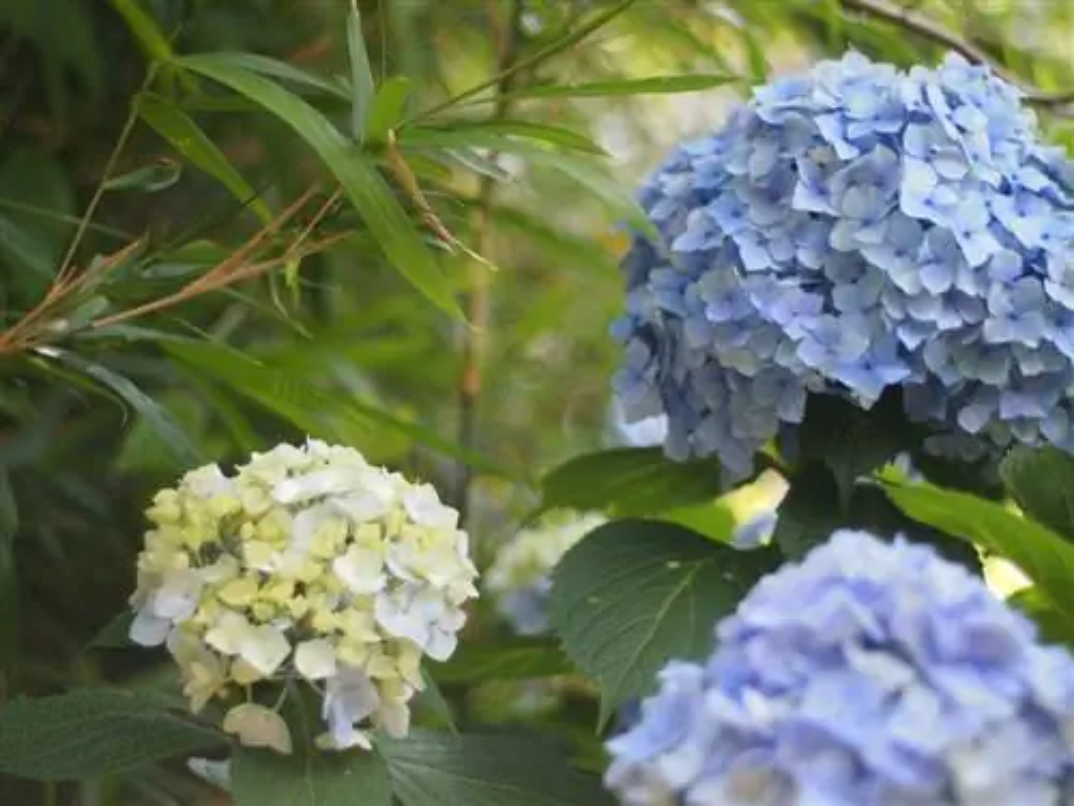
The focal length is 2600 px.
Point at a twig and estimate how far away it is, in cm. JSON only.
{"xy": [104, 177], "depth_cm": 99.7}
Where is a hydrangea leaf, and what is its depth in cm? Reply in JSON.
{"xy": [645, 600], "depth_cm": 96.1}
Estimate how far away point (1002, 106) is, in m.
0.983
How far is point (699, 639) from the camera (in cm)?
94.0
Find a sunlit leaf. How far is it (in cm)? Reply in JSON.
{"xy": [342, 170], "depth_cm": 87.4}
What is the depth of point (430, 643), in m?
0.867
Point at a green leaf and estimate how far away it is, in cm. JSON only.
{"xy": [314, 403], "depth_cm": 100.0}
